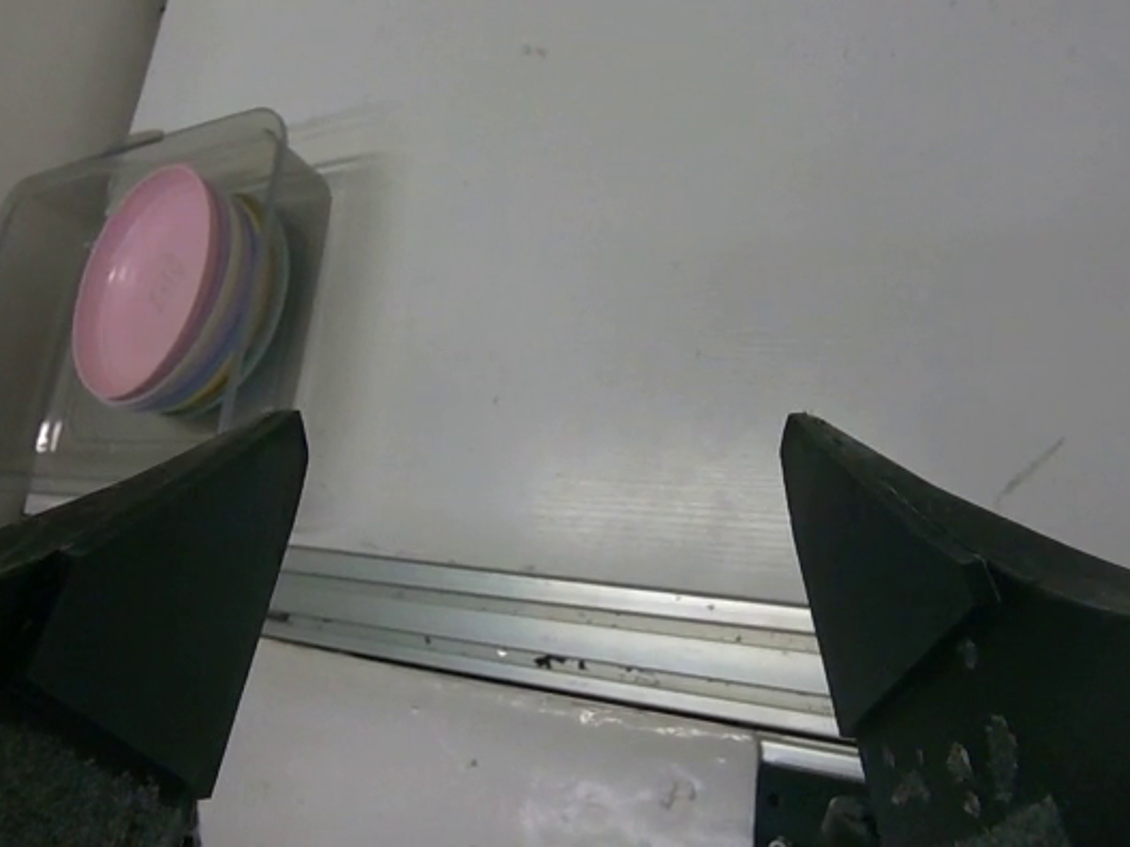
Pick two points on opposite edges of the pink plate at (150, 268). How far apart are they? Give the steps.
Real size ≈ 19.9 cm
Opposite edges: (98, 397), (194, 172)
Size in pixels = sqrt((194 - 98)^2 + (397 - 172)^2) = 245 px
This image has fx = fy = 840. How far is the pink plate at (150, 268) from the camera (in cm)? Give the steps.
Depth = focal length * real size / size in pixels = 840 * 19.9 / 245 = 68.2 cm
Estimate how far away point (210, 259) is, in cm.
63.2
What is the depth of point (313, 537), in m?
0.615
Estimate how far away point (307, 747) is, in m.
0.553
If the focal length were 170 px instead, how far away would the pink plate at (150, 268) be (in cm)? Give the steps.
Depth = focal length * real size / size in pixels = 170 * 19.9 / 245 = 13.8 cm
